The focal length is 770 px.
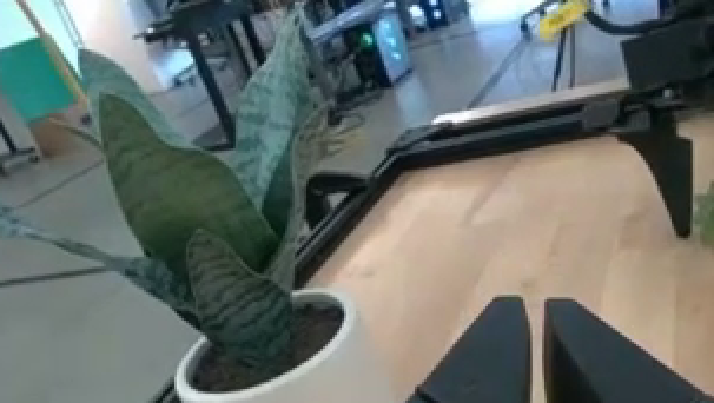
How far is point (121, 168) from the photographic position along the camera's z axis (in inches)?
12.36

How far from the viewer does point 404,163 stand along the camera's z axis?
0.83 meters

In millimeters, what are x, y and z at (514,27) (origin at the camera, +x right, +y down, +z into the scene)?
(1104, -1213, 5213)

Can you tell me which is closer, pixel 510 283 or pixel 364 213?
pixel 510 283

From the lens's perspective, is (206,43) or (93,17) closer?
(206,43)

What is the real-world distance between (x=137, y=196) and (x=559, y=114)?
0.56 metres

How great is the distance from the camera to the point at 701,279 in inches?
17.30

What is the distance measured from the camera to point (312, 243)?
700 mm

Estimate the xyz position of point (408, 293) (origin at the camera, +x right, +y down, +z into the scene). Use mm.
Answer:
(40, 69, 574)

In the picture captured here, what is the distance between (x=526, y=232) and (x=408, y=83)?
178.27 inches

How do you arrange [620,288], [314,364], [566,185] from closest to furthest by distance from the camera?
1. [314,364]
2. [620,288]
3. [566,185]

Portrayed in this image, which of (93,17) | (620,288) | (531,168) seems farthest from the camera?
(93,17)

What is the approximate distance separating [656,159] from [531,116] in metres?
0.32

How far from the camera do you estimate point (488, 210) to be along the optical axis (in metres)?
0.66

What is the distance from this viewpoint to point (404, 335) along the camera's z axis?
516 mm

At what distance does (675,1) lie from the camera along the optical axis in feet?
1.45

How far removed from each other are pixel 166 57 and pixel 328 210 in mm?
5100

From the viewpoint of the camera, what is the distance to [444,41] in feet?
17.95

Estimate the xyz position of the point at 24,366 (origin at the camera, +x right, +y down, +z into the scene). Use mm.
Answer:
(-1318, 665, 3283)

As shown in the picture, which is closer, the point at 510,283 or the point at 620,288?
the point at 620,288

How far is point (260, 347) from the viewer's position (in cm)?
39.4

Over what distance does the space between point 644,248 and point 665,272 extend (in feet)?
0.13

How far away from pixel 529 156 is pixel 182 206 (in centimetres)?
47.9
